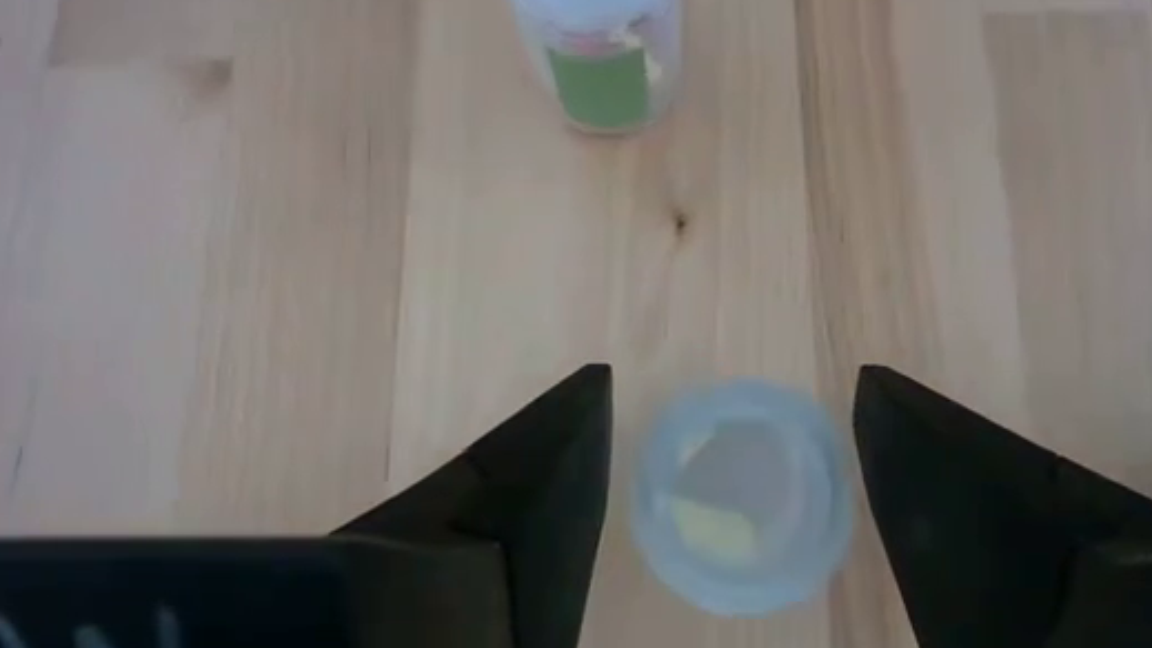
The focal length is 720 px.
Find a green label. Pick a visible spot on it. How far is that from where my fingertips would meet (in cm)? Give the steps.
Where the fingertips would meet: at (734, 409), depth ≈ 11.0 cm
Green label: at (600, 81), depth ≈ 14.9 cm
Forward = object depth - fingertip depth = 14.9 - 11.0 = 3.9 cm
Right of the fingertips ≈ -2.4 cm
Down from the fingertips ≈ -6.1 cm
Total distance = √(forward² + right² + down²) = √(3.9² + (-2.4)² + (-6.1)²) = 7.6 cm
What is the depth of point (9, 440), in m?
0.16
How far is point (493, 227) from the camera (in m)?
0.17
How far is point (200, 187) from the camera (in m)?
0.17
